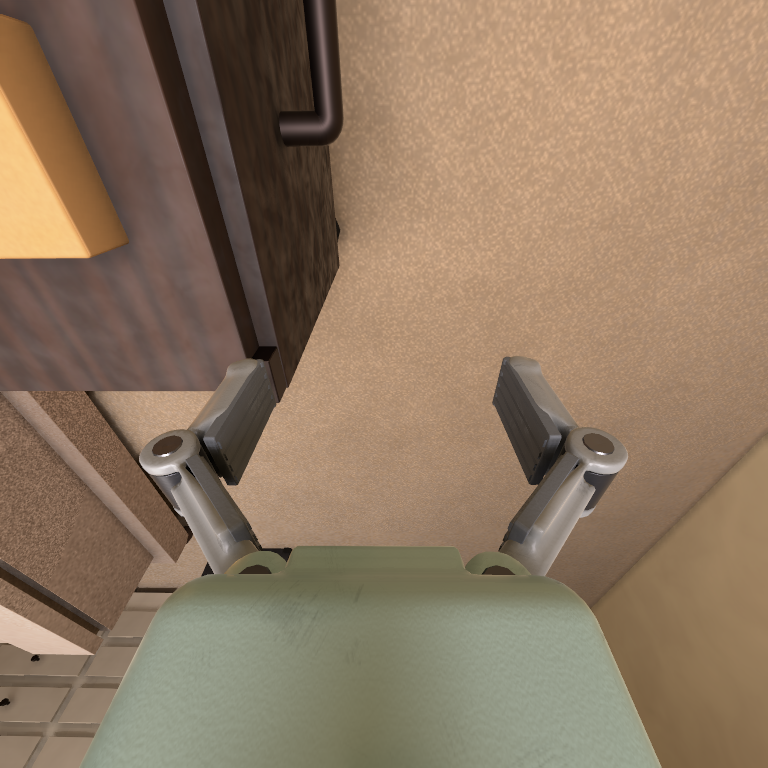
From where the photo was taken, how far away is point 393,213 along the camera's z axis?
982mm

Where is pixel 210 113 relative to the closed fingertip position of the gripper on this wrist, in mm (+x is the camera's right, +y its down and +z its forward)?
(-147, -228, 134)

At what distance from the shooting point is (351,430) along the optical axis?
1547 mm

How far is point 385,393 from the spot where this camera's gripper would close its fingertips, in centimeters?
127.1

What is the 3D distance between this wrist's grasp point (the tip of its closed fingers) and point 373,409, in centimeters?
133.4

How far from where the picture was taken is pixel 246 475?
176.9cm

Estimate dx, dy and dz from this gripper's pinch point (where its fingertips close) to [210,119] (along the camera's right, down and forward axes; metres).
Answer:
(-0.148, -0.225, 0.136)

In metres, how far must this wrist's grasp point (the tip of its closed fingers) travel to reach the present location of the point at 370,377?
1.221

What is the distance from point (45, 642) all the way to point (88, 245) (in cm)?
212.0

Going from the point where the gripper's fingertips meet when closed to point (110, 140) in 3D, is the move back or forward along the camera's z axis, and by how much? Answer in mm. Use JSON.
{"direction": "forward", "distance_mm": 114}

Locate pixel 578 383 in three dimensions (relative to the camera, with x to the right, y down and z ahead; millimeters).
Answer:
(831, -2, 1359)

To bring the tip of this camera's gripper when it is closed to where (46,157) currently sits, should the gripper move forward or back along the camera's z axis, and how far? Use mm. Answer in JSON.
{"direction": "forward", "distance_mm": 87}

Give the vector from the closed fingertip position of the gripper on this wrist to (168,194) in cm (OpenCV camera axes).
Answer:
(-18.4, -16.0, 13.5)

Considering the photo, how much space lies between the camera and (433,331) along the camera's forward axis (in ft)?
4.007

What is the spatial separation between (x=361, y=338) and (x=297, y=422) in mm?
560

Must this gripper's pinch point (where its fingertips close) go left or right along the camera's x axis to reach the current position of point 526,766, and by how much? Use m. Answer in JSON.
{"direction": "right", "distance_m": 0.016}

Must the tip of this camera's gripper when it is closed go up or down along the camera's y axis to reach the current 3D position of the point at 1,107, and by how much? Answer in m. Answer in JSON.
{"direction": "up", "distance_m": 0.173}

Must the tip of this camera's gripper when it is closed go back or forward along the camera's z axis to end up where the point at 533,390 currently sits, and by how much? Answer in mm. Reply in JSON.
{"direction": "back", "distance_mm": 28}

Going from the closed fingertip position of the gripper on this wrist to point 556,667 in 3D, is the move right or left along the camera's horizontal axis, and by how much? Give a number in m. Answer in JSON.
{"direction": "right", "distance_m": 0.023}

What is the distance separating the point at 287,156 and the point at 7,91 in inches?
11.45
